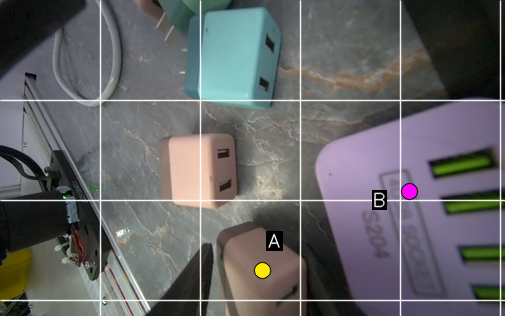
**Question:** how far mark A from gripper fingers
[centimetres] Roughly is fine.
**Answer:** 3 cm

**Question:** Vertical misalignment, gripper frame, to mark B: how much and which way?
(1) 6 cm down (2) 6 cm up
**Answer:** 2

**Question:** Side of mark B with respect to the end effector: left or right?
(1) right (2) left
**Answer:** 1

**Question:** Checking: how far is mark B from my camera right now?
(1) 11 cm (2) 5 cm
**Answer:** 2

